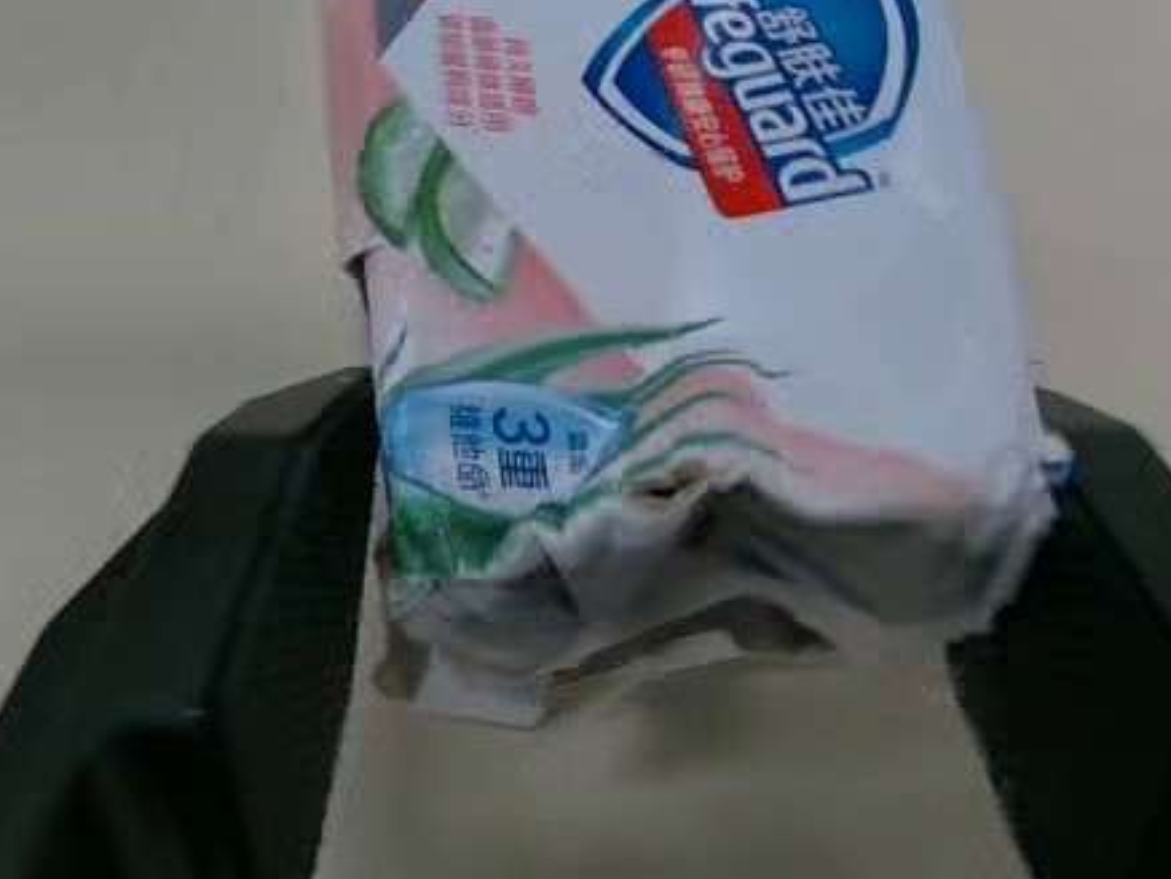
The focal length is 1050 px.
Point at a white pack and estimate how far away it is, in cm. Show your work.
Position in the image: (671, 207)
Edge pixels: (342, 209), (979, 144)
Span in the image = √((979 − 342)² + (209 − 144)²) = 640 px
Actual span ≈ 5.2 cm
Distance = focal length × actual span ÷ span in the image = 1050 × 5.2 ÷ 640 = 8.5 cm
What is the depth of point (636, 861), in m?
0.084
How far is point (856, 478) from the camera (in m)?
0.069
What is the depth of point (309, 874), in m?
0.074
